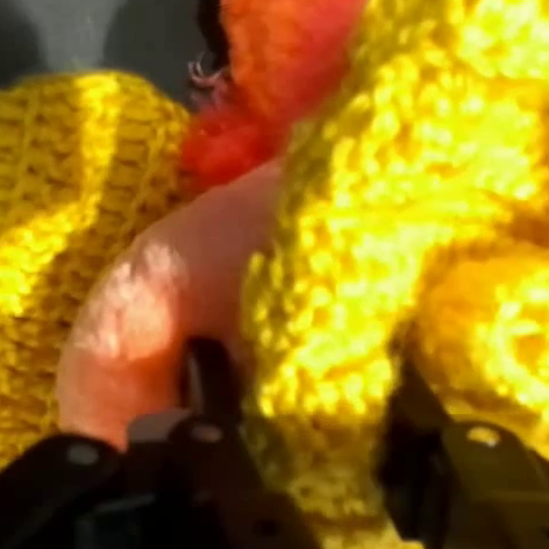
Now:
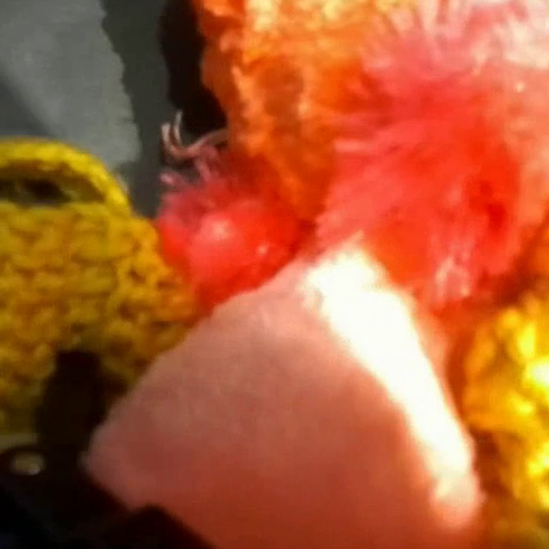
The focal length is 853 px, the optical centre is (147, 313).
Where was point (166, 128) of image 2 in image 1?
[191, 64]
